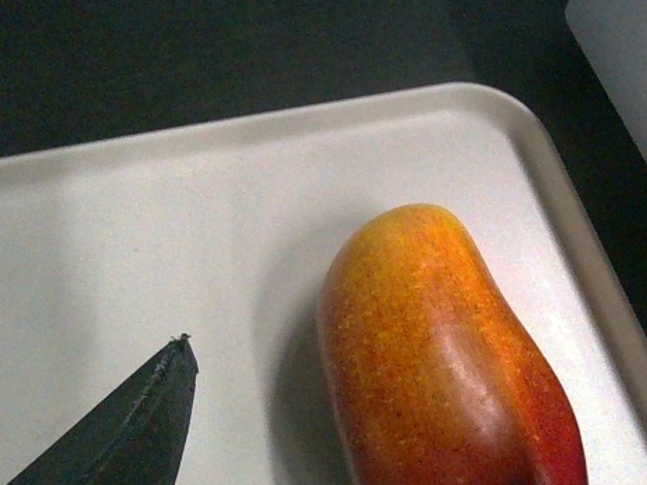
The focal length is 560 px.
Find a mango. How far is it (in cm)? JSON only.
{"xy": [450, 392], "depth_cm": 12.4}
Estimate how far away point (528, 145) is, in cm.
22.8
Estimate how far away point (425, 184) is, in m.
0.221
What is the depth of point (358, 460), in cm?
13.3
